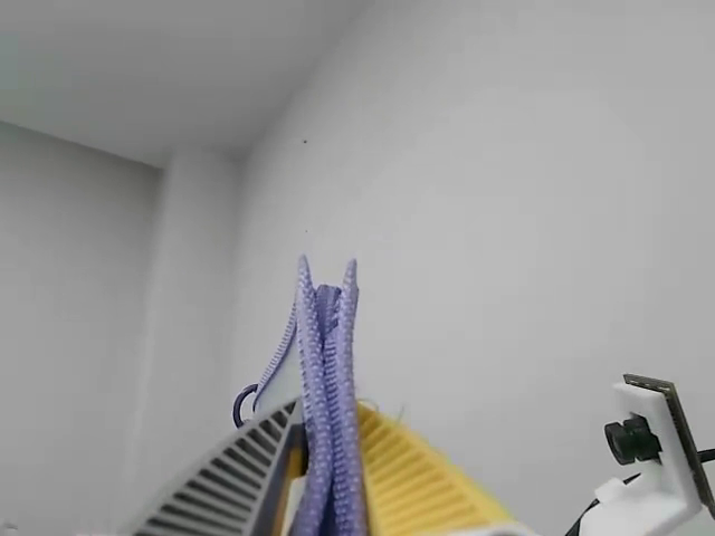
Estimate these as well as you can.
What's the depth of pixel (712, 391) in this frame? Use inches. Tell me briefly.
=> 15.0 inches or so.
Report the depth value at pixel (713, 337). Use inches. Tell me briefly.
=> Close to 15.3 inches.
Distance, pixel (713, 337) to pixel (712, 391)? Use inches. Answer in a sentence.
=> The distance is about 1.6 inches.
